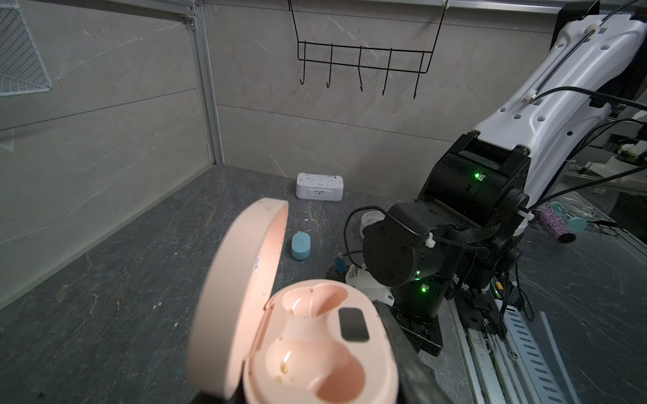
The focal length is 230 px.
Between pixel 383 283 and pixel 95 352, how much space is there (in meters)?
0.407

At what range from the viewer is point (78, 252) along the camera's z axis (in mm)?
453

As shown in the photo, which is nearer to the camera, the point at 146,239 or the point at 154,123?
the point at 146,239

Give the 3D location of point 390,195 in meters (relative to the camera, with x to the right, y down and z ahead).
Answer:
(0.233, 0.009, 0.788)

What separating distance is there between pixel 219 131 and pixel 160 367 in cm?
68.5

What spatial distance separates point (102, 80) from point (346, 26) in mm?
563

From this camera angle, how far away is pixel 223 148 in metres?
0.849

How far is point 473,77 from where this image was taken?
58.1 cm

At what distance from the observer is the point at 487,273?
16.43 inches

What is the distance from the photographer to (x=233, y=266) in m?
0.062

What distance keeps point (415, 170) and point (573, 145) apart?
0.431m

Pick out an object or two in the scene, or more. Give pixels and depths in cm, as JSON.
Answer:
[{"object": "open peach case", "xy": [315, 349], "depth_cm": 6.4}]

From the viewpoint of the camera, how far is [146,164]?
58.5 centimetres

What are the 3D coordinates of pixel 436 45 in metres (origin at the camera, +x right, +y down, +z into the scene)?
(0.285, -0.345, 0.566)

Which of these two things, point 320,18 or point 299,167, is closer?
point 320,18

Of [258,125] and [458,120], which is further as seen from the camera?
[258,125]

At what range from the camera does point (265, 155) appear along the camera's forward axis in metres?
0.824

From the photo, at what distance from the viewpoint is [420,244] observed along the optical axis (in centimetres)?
18.5
